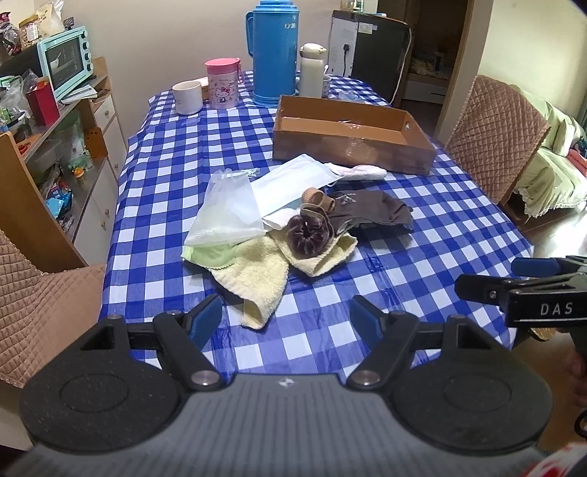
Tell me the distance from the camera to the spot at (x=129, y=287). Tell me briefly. Estimated at 0.328 m.
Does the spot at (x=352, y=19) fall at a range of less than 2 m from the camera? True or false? True.
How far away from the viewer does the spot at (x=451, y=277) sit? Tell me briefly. Roughly 0.363 m from the viewpoint.
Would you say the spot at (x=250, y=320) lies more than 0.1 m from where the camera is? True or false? True.
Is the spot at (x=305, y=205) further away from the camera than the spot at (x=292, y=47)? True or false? False.
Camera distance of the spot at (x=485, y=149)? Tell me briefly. Around 0.918 m.
